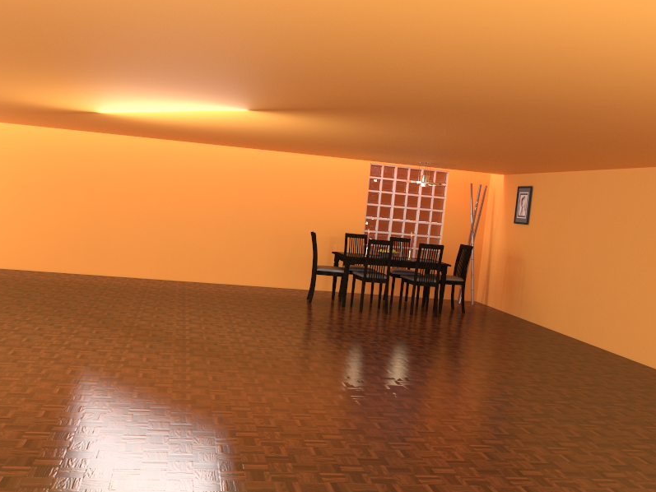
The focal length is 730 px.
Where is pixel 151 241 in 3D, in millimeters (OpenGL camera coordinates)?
(-2208, 56, -9079)

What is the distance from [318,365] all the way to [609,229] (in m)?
3.52

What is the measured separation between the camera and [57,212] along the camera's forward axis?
8.84 m

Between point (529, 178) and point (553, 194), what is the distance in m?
0.64

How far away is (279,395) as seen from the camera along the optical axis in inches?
166

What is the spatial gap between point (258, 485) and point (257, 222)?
6.61 metres

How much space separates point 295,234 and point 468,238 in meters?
2.28

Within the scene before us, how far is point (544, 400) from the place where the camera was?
15.5 feet

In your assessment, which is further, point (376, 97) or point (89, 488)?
point (376, 97)

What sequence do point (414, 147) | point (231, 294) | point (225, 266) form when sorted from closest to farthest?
point (414, 147), point (231, 294), point (225, 266)

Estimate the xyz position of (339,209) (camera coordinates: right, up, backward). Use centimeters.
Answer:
(15, 47, -951)

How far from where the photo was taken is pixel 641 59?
2.51 m

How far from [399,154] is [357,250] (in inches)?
71.4

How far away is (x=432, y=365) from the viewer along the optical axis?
5.47m

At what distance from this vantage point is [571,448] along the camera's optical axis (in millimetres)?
3731

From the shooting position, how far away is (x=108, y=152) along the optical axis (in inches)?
351

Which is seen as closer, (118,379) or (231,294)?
(118,379)

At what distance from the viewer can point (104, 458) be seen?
9.80 feet

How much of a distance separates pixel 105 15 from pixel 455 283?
6576 mm

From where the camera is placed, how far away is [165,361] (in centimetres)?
479

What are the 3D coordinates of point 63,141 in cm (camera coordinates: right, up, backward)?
(-319, 126, -880)

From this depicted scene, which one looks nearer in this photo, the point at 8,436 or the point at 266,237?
the point at 8,436

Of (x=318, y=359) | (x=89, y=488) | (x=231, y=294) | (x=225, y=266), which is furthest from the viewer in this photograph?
(x=225, y=266)
